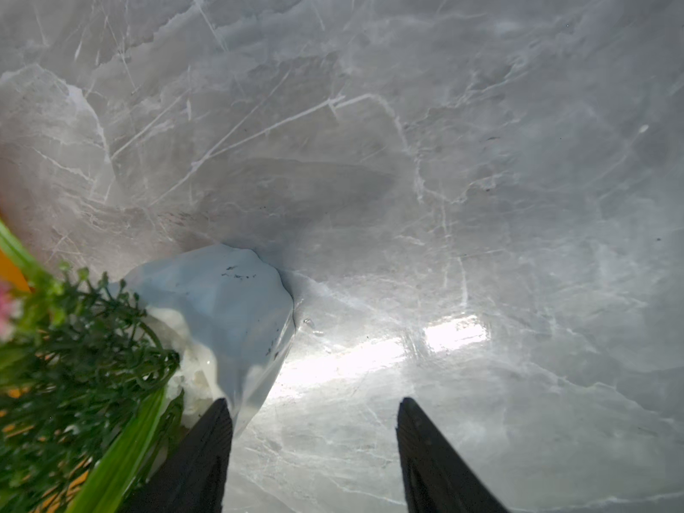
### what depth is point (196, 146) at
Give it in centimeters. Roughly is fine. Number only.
17

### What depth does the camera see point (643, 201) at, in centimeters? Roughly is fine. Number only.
15

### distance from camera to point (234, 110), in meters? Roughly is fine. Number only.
0.16

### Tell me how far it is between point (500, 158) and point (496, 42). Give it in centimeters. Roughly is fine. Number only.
5

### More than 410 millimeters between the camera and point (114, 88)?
no

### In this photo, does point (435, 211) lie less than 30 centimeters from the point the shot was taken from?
yes

